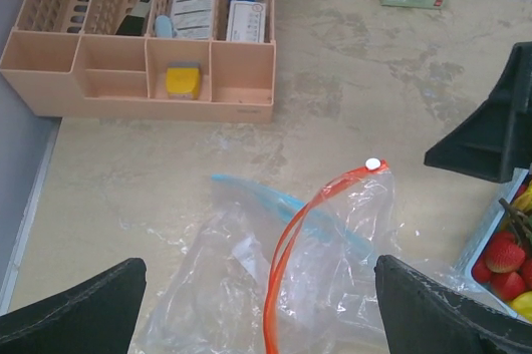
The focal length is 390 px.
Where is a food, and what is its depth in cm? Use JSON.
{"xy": [504, 255], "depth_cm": 42.4}
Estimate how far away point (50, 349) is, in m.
0.085
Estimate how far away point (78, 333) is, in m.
0.097
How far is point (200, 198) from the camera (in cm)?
49.9
